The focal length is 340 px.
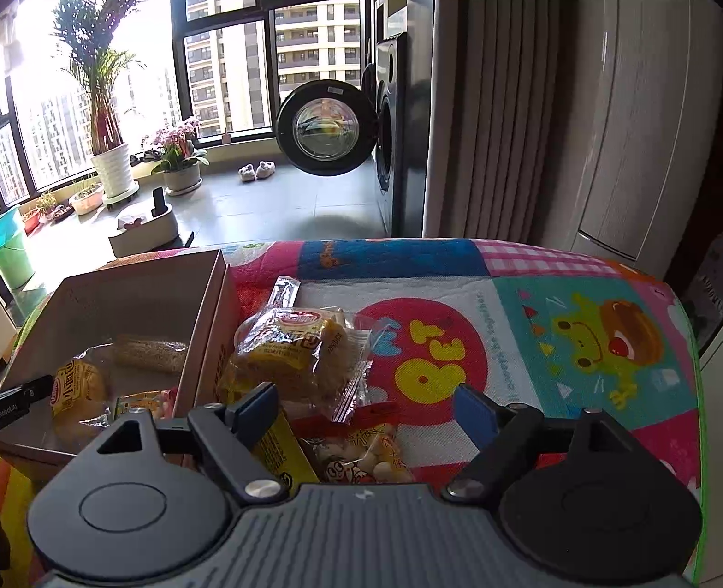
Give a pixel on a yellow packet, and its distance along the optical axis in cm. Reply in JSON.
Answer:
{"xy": [277, 447], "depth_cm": 17.9}

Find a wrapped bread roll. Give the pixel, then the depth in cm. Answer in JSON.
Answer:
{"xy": [291, 355], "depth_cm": 20.1}

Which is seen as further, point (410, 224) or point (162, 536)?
point (410, 224)

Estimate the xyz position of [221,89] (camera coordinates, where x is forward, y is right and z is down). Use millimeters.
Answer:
(2040, -1020, -1497)

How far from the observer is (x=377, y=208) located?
1.675 m

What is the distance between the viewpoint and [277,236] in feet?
5.033

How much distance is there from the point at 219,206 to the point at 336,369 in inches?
73.64

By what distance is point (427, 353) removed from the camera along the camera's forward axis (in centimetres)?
27.3

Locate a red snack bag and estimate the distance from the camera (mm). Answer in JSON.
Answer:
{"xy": [360, 452], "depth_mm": 185}

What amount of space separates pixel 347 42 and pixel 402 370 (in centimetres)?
246.4

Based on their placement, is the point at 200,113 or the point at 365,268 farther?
the point at 200,113

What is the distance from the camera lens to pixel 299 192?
1.877 m

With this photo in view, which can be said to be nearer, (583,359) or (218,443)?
(218,443)

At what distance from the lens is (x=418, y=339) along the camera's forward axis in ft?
0.938

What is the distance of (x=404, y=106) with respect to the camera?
3.277 feet

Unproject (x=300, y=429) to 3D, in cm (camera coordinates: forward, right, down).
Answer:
(19.9, -3.8, 8.4)

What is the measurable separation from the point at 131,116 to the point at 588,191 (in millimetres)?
2821

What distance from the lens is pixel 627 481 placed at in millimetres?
45

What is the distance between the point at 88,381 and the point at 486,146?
2.551 feet

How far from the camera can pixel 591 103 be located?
0.483 meters
